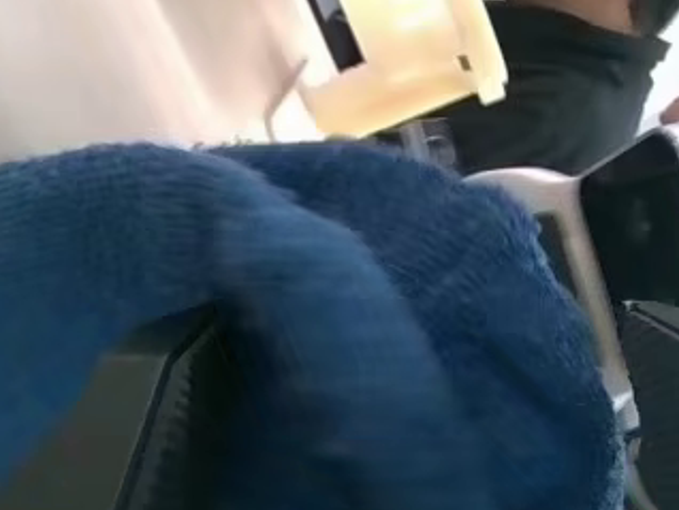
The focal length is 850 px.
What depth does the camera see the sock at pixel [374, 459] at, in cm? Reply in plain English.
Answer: About 8.8cm.
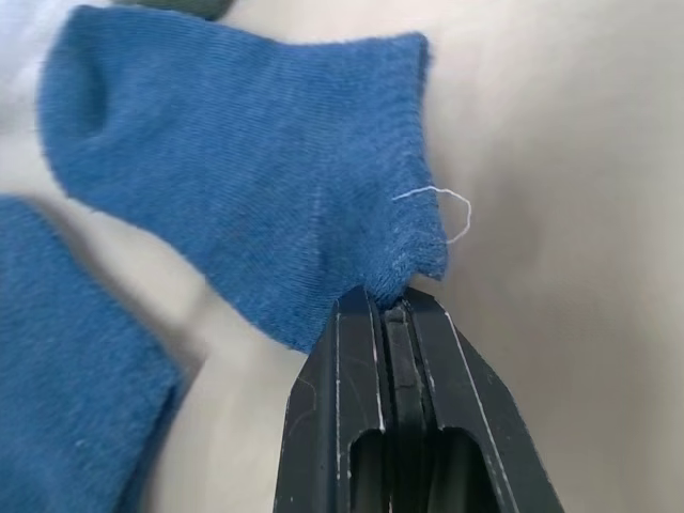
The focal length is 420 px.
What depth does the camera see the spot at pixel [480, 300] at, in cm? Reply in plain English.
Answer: About 10.1cm.
